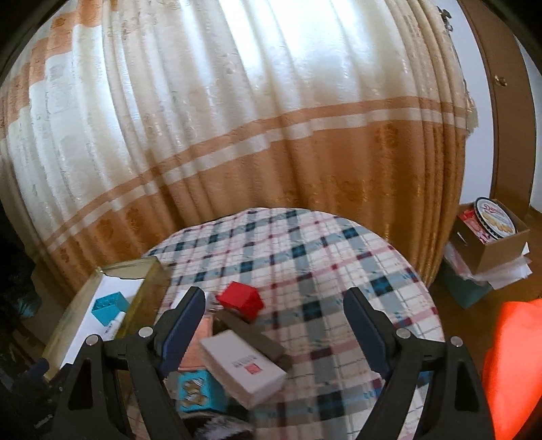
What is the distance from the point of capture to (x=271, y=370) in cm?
14.3

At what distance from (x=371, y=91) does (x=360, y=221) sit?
0.398m

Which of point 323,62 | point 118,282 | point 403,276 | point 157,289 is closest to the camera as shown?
point 403,276

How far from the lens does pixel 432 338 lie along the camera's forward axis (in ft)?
0.420

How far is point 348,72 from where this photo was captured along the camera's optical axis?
375 millimetres

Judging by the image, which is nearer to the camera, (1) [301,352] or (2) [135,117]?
(1) [301,352]

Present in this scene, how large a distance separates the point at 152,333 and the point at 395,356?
0.316 feet

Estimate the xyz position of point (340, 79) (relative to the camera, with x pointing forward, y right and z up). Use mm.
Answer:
(389, 165, 378)

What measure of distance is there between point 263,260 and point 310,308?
0.121 meters

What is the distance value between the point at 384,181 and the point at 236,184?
0.443m

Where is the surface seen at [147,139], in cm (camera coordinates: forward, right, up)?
(42.3, -32.3, 24.0)

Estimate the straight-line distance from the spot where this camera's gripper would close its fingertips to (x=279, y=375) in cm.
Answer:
7.8

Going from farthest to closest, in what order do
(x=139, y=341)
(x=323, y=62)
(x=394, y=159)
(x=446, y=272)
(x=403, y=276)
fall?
1. (x=446, y=272)
2. (x=394, y=159)
3. (x=323, y=62)
4. (x=403, y=276)
5. (x=139, y=341)

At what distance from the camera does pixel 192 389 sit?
13.5cm

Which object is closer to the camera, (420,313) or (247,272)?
(420,313)

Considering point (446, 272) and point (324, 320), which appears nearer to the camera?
point (324, 320)

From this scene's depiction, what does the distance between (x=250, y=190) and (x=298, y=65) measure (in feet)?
1.137

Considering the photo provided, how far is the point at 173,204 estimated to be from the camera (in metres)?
0.526

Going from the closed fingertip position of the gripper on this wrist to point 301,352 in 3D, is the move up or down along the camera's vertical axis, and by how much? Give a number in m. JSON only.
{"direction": "down", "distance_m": 0.077}

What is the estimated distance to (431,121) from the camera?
368 millimetres

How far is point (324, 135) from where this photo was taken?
1.617 ft

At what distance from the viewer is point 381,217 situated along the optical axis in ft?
2.076

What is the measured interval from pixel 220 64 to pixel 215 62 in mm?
20

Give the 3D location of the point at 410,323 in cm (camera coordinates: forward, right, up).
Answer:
(15.2, 13.0, -8.5)

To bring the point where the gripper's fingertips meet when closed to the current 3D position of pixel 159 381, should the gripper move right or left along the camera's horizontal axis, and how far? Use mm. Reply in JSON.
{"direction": "left", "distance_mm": 37}

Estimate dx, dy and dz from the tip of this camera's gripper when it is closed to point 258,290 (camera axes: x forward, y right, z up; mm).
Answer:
(136, -20, -38)

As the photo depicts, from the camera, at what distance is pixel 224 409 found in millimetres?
136
